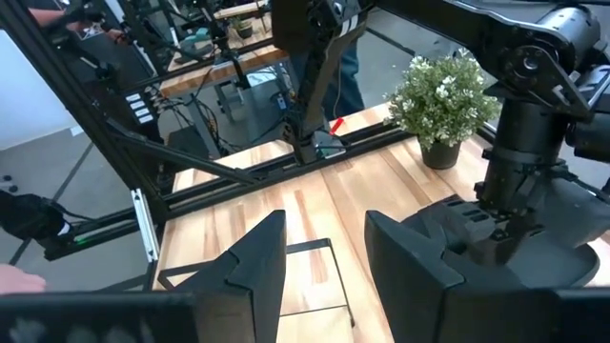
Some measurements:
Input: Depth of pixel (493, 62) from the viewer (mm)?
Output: Roughly 280 mm from the viewpoint.
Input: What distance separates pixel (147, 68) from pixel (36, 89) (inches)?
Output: The distance is about 108.8 in.
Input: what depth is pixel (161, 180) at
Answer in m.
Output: Approximately 0.723 m.
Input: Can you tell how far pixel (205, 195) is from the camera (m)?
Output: Roughly 0.732 m.
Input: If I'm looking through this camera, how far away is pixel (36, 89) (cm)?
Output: The camera is 351.0 cm from pixel (36, 89).
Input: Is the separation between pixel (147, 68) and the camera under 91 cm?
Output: No.
